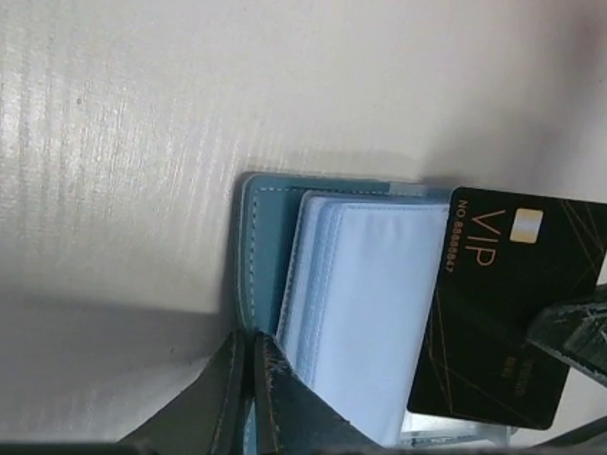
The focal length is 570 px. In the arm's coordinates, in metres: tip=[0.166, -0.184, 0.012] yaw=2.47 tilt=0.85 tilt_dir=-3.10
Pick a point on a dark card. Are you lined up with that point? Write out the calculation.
Dark card: pixel (520, 252)
Going straight down, the gripper lands at: (224, 338)
Offset right in the image ≈ 0.097 m
Offset up in the image ≈ 0.012 m
Image right, in the arm's axes = (cos(yaw), sin(yaw)) = (cos(2.47), sin(2.47)) = (-0.783, 0.622)
Image up, in the arm's axes = (-sin(yaw), cos(yaw)) = (-0.622, -0.783)
Move = offset right * image right + offset up * image up = 0.097 * (-0.783, 0.622) + 0.012 * (-0.622, -0.783) = (-0.083, 0.051) m
New position = tip + move = (0.166, -0.184) + (-0.083, 0.051) = (0.083, -0.133) m
Length of the move = sqrt((-0.083)^2 + 0.051^2) = 0.097 m
Lined up (within 0.02 m)? 0.097 >= 0.02, so no
